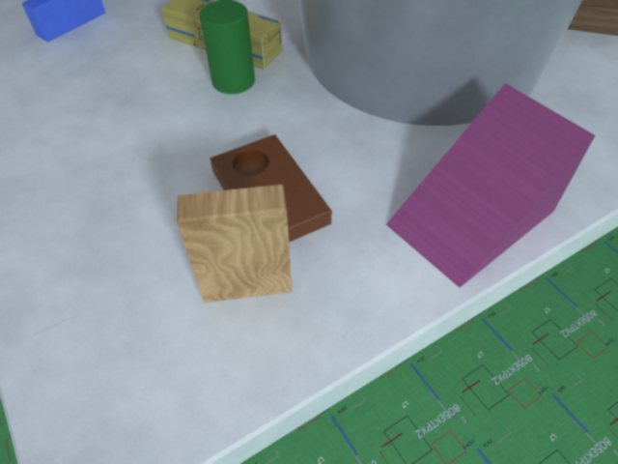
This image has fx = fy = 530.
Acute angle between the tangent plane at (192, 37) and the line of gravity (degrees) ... 0°
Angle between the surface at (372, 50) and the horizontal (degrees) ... 84°
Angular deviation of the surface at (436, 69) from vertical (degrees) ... 6°
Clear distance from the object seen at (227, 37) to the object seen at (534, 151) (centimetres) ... 17.6 cm
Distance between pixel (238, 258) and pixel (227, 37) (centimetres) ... 19.7 cm
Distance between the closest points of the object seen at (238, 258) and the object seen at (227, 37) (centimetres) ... 17.9 cm
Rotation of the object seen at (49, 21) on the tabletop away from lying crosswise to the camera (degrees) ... 50°
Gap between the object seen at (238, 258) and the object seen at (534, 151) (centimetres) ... 7.2 cm
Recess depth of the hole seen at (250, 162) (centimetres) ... 0.6 cm
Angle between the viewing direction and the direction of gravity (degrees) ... 38°
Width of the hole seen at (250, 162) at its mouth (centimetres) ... 2.6 cm
